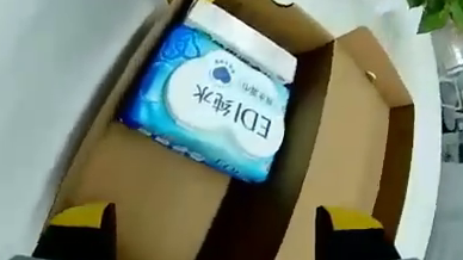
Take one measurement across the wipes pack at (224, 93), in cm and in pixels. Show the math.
Actual size: about 12.8 cm
Opposite edges: (156, 57), (284, 126)
Size in the image = sqrt((284 - 156)^2 + (126 - 57)^2) = 145 px
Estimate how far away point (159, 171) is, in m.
0.23
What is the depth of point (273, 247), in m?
0.17
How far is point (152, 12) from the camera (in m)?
0.28
